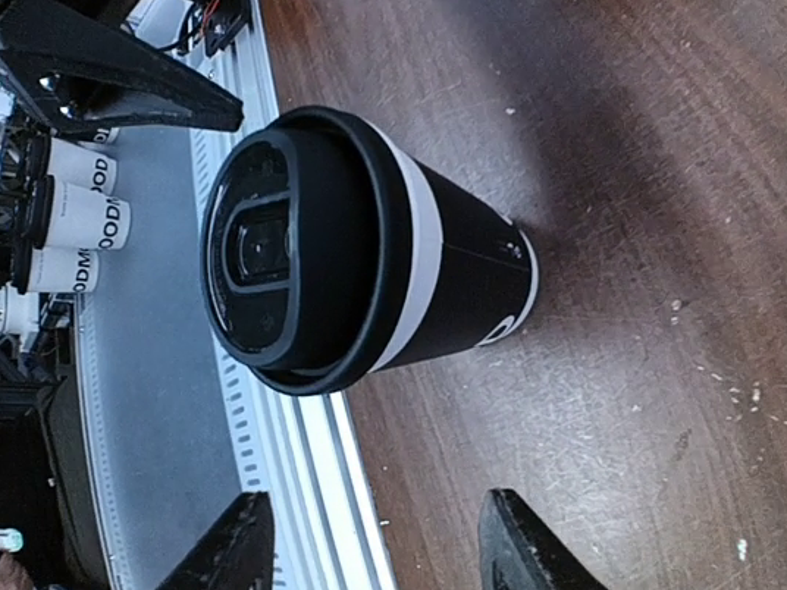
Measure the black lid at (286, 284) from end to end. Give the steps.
Actual size ~ 6.4 cm
Edges: (275, 368), (306, 133)
Apparent size = sqrt((306 - 275)**2 + (368 - 133)**2) = 237 px
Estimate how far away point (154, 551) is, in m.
0.44
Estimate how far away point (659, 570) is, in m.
0.15
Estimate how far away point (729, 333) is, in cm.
15.3
